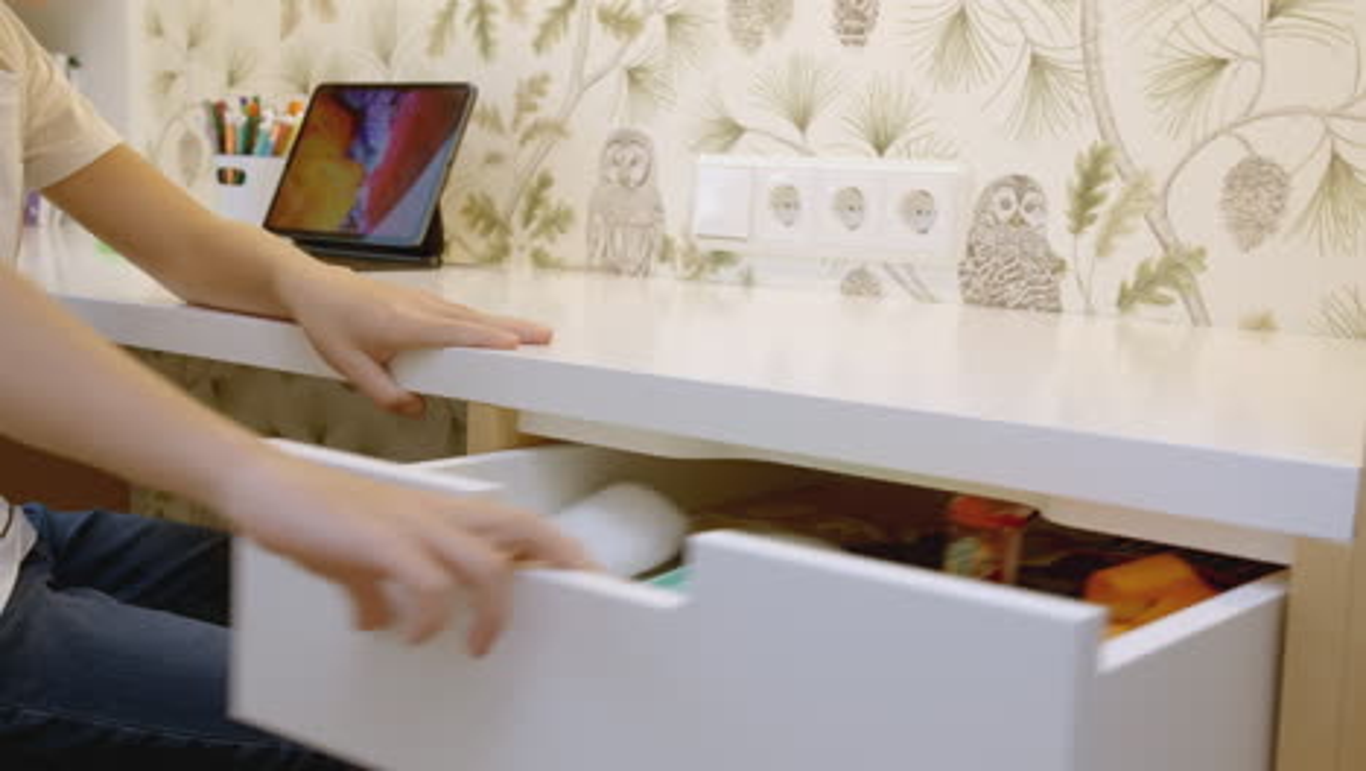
### distance camera the tablet
A. 140 cm
B. 249 cm
C. 443 cm
D. 79 cm
B.

### Range to the surface at (380, 21)?
A. 263 cm
B. 422 cm
A.

### Find the real distance, not the image one, between the tablet at pixel (372, 167) and the surface at (915, 56).
A. 252 cm
B. 32 cm
C. 126 cm
D. 63 cm
D.

### What's the 3D distance the surface at (880, 270) to the surface at (1066, 270)?
A. 3 cm
B. 19 cm
C. 11 cm
D. 6 cm
B.

### i need the depth for the surface at (1066, 270)
A. 335 cm
B. 521 cm
C. 215 cm
D. 812 cm
C.

### depth from camera for the surface at (880, 270)
A. 126 cm
B. 225 cm
B.

### Determine whether the surface at (915, 56) is positioned at a distance of less than 100 cm from the camera.
A. No
B. Yes
A.

